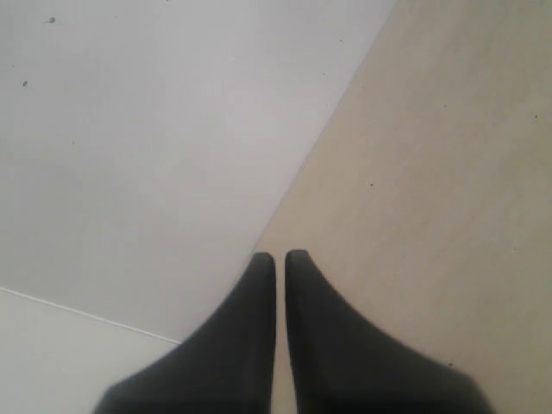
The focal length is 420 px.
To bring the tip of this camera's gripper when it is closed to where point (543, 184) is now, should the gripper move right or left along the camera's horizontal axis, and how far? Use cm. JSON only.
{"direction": "right", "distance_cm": 18.4}

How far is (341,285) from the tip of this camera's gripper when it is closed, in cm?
34.6

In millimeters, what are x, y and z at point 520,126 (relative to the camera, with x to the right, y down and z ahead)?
(194, -49, 338)

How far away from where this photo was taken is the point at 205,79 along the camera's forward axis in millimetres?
649

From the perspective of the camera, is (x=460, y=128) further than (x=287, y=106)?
No

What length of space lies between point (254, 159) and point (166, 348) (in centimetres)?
41.3

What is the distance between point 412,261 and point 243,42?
16.51 inches

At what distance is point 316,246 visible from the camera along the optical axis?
54.4cm

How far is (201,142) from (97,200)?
19.5 cm

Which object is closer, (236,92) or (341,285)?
(341,285)

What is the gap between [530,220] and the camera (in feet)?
0.97

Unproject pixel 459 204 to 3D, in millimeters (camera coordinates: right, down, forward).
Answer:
(155, 14, 358)

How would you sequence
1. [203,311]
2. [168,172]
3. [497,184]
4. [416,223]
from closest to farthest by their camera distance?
[497,184] < [416,223] < [168,172] < [203,311]

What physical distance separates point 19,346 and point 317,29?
0.69m

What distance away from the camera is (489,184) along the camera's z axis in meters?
0.34

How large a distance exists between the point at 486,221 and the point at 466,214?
2.1 centimetres

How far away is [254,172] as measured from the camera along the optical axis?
0.73 metres

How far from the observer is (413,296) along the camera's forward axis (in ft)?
1.16

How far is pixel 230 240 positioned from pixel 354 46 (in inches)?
15.51

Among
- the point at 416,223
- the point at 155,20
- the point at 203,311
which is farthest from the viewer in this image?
the point at 203,311

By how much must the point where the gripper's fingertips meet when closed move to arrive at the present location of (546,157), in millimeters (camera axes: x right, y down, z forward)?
(191, -53, 184)

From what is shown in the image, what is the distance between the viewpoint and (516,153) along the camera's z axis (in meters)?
0.33

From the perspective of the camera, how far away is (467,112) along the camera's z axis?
40.2 centimetres

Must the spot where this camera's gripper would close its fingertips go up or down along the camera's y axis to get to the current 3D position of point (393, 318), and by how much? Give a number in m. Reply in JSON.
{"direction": "down", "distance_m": 0.079}

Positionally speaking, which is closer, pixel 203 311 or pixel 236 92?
pixel 236 92

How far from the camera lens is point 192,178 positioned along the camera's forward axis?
0.71 metres

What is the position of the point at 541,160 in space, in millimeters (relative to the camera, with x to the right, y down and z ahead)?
(191, -19, 307)
